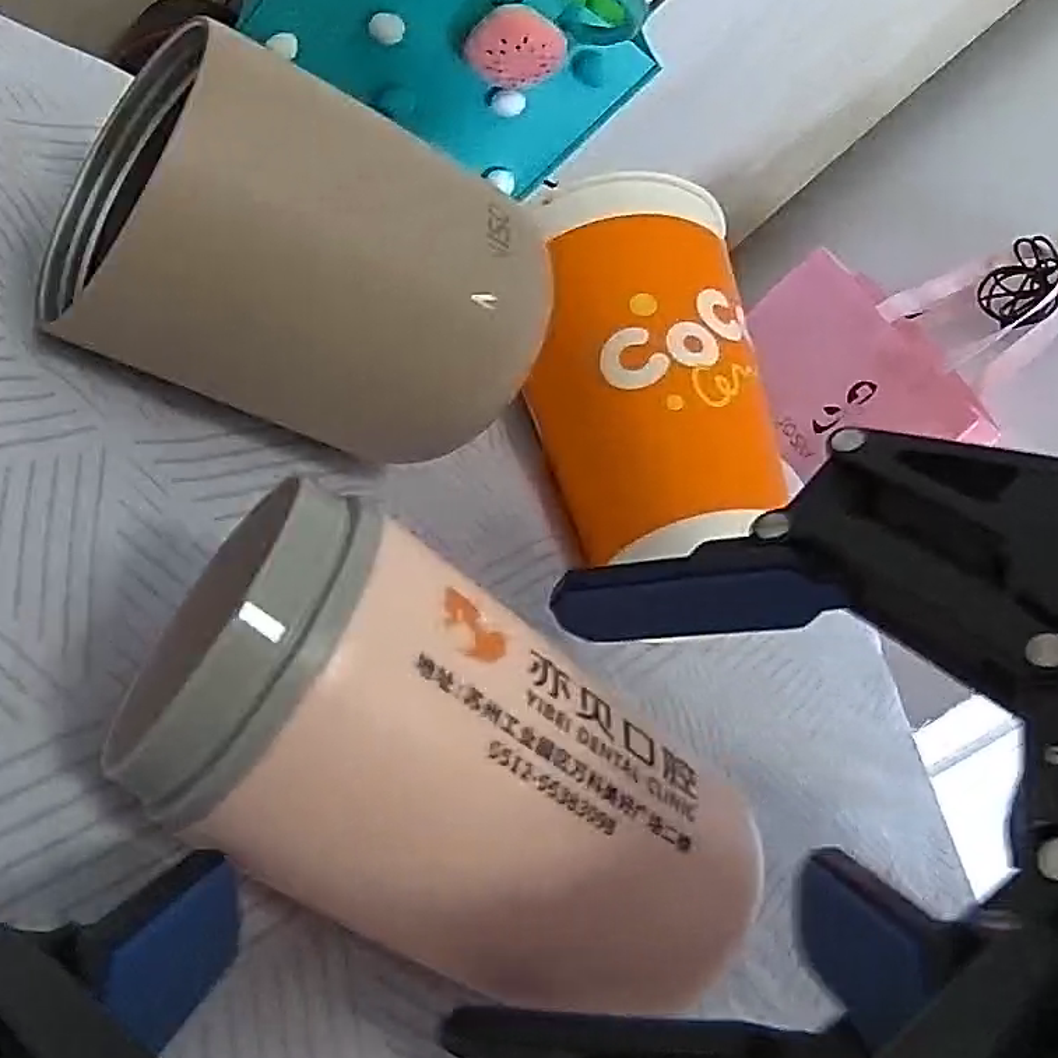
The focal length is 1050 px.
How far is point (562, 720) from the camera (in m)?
0.155
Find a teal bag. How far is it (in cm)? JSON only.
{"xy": [485, 27], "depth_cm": 66.9}
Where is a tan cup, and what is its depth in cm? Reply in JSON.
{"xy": [303, 250], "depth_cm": 19.0}
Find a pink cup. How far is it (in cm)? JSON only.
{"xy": [457, 795], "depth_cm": 14.4}
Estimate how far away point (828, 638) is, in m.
0.421
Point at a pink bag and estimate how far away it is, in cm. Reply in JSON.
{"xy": [890, 362], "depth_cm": 96.3}
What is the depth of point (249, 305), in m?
0.195
